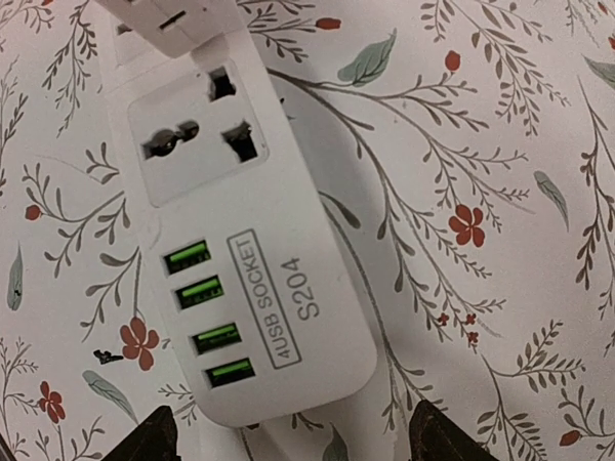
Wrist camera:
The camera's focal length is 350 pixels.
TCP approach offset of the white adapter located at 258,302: 0.6 cm
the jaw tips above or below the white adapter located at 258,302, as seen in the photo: below
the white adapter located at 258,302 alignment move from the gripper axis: left 0.8 cm / up 4.0 cm
